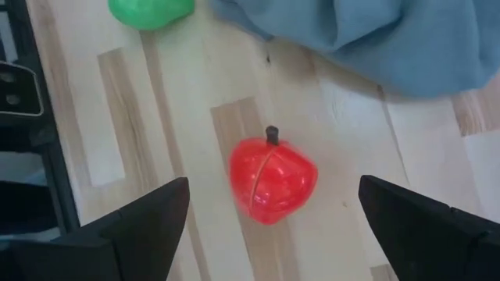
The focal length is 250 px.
[INFO] fingers to the dark stem at x=272, y=135 forward along the tool axis (mm): 56
[INFO] the dark stem at x=272, y=135 vertical offset from gripper line, gripper frame (mm; positive means up): 3
